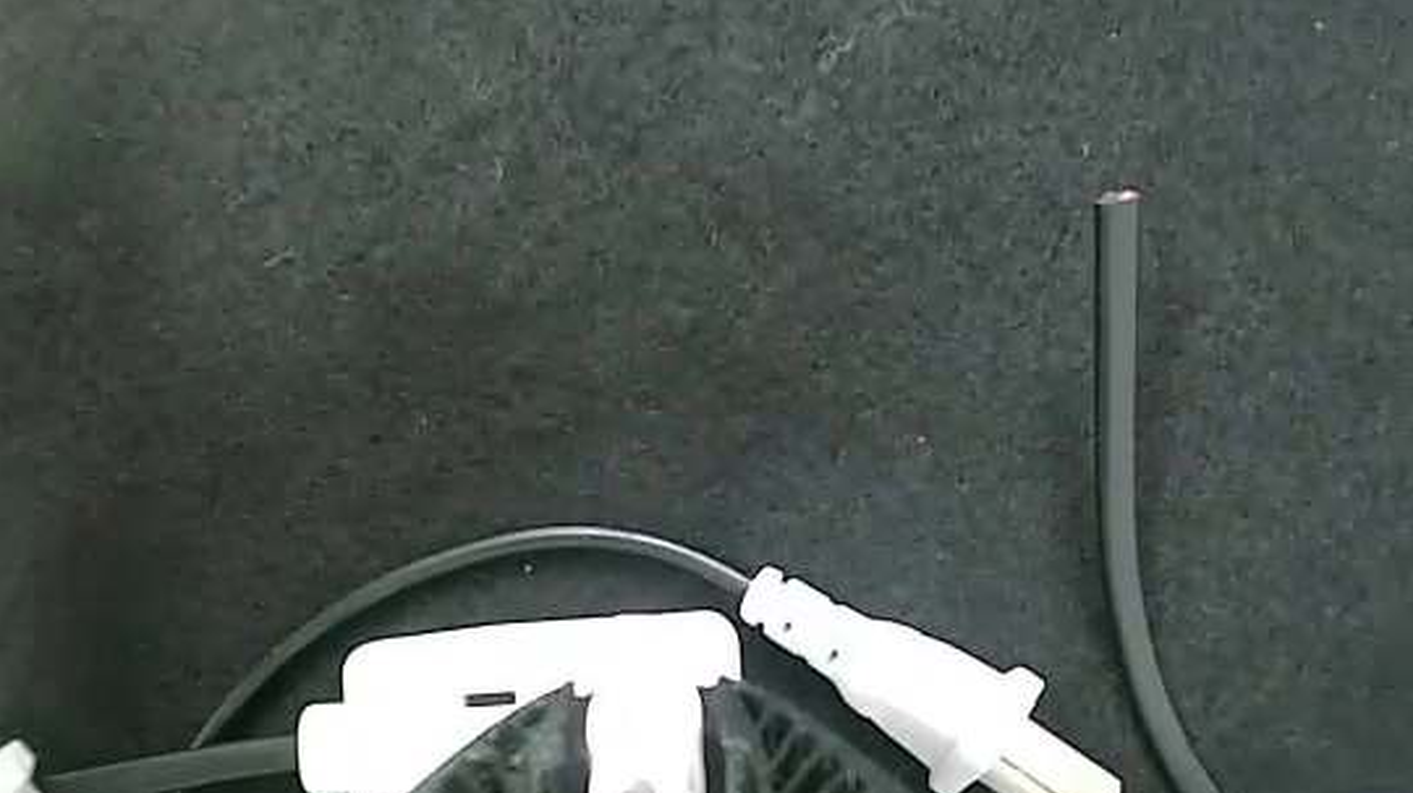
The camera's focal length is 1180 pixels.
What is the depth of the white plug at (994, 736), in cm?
15.0
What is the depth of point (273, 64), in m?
0.164
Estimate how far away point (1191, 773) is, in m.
0.162
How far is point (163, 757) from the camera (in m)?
0.156
